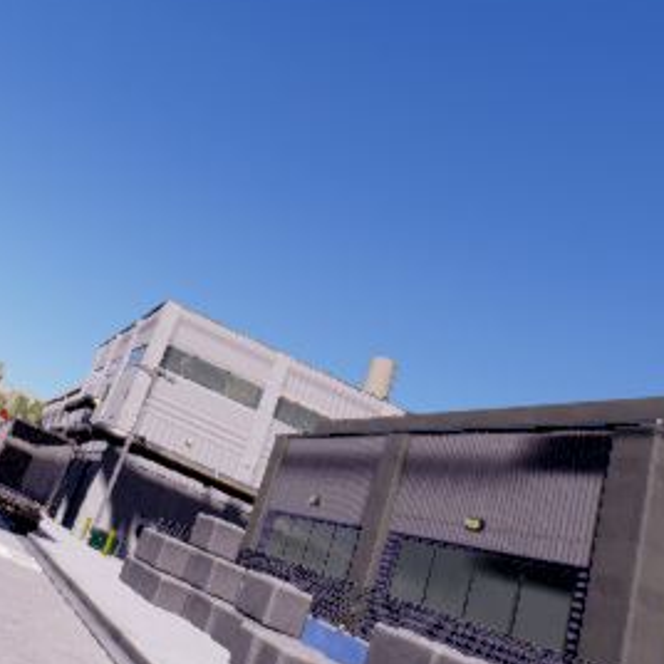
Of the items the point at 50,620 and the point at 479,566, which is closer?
the point at 50,620

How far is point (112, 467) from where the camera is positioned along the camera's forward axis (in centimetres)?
4714

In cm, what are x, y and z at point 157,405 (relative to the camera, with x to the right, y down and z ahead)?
(-1108, 437, 4902)

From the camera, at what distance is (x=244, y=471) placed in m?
50.8

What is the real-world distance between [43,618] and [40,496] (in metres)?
21.7

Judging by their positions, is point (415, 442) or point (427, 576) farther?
point (415, 442)

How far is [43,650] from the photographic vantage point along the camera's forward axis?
11413mm

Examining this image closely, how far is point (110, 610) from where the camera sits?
1695cm

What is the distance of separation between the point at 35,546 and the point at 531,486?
17.8 meters

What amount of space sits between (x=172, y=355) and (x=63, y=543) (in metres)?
18.1

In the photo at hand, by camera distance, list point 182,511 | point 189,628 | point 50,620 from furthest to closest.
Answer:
point 182,511, point 189,628, point 50,620

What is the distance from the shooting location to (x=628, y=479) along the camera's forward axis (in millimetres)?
15334

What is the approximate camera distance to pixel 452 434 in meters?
20.8

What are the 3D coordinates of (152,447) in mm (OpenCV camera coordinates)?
(-10879, 6606, 47050)

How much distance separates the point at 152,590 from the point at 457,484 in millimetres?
9806

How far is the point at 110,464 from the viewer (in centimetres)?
4709

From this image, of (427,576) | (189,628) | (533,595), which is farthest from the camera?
(189,628)

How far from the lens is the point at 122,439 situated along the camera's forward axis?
46306 millimetres

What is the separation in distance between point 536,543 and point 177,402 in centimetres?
3531

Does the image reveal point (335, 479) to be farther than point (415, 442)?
Yes

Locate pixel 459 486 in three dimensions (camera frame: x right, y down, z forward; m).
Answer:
(2.60, 3.32, 19.75)

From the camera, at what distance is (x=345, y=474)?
24.8m

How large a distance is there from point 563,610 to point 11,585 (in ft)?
34.2
